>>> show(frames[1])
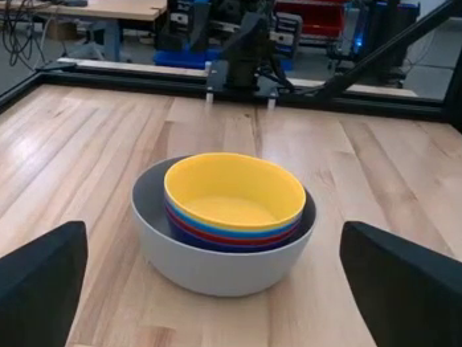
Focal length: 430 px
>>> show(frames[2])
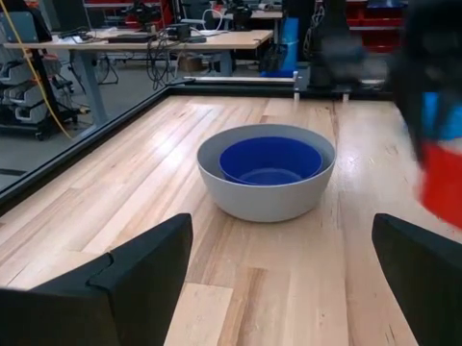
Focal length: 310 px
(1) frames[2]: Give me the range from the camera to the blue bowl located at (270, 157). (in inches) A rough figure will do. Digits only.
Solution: 16
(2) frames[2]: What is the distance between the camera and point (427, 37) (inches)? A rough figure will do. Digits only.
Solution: 9
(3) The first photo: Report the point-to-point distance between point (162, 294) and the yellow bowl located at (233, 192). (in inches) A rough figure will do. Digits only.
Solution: 5
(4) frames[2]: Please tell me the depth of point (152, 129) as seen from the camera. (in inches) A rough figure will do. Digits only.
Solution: 23
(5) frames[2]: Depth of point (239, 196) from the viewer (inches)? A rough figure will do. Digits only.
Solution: 12
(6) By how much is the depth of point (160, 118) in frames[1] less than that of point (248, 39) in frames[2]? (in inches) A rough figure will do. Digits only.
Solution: 58
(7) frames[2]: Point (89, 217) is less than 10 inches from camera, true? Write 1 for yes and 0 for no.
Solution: 0
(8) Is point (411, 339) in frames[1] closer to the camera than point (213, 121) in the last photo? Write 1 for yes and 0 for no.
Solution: 1
